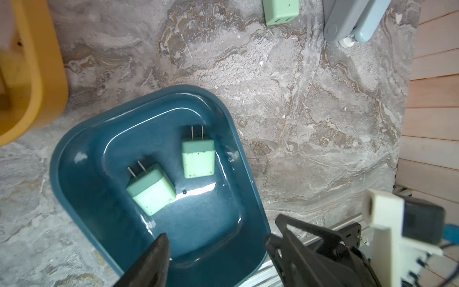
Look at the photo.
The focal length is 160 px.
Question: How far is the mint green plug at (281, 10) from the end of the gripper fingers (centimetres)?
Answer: approx 24.2 cm

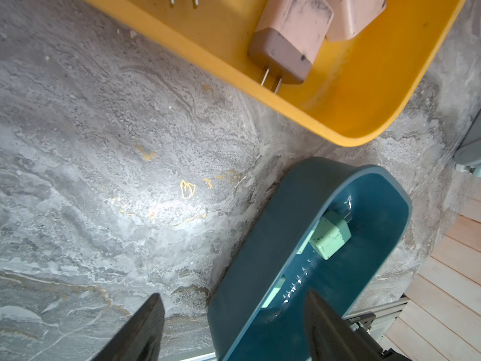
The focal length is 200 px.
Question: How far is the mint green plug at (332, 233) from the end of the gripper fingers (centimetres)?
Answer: approx 18.2 cm

